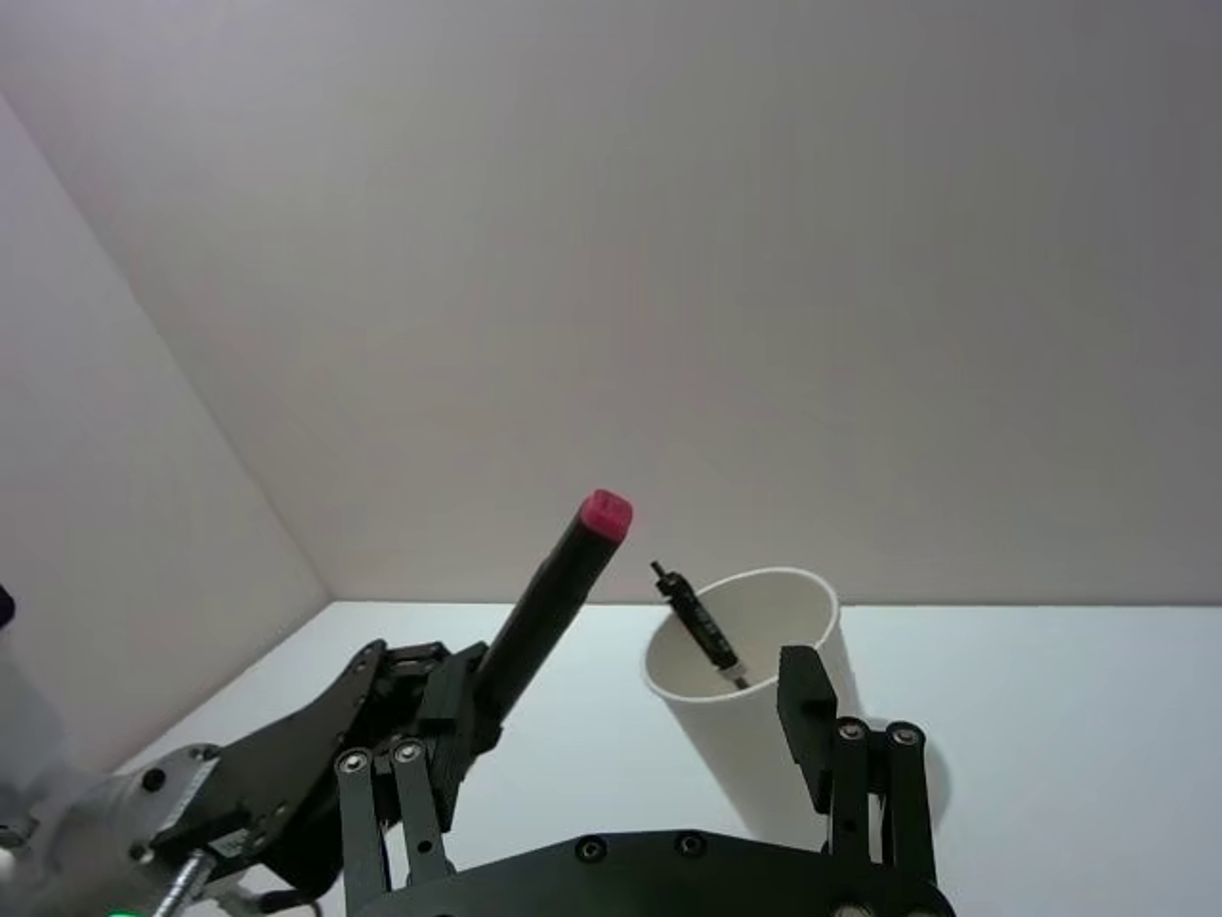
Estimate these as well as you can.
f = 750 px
### I'm curious how wide the pen is. Give it in inches.
0.6 inches

### Which has more distance from the camera: the cup or the pen?
the cup

### How much distance lies between the cup at pixel (x=760, y=711) and the pen at pixel (x=554, y=581), point to point? Give it in inches.
5.0 inches

